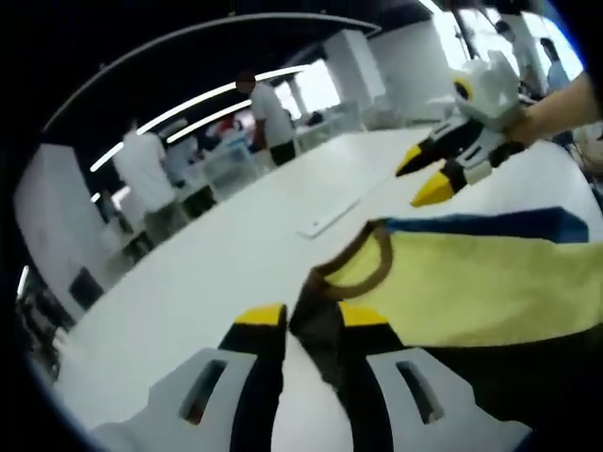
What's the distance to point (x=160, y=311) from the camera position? 0.296 metres
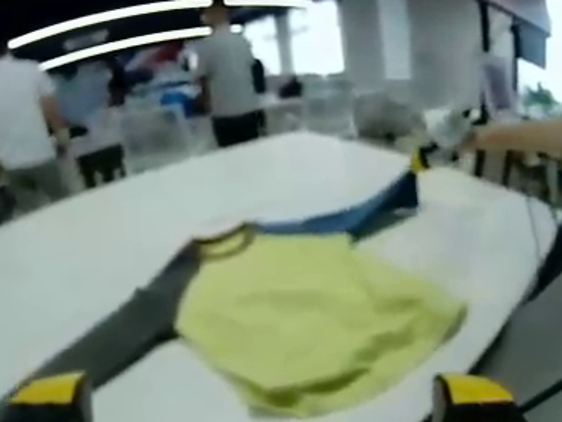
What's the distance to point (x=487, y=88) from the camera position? 0.833 metres
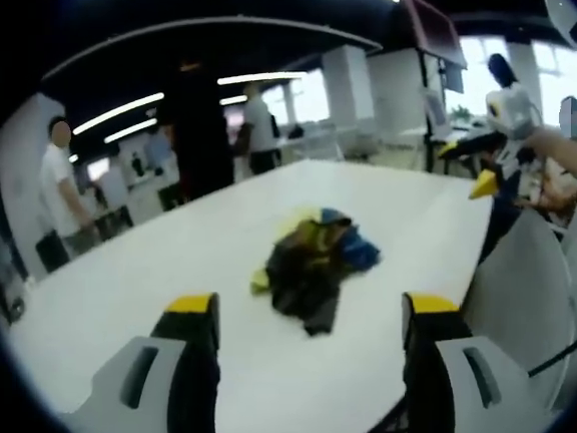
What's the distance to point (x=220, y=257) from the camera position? 0.544 metres
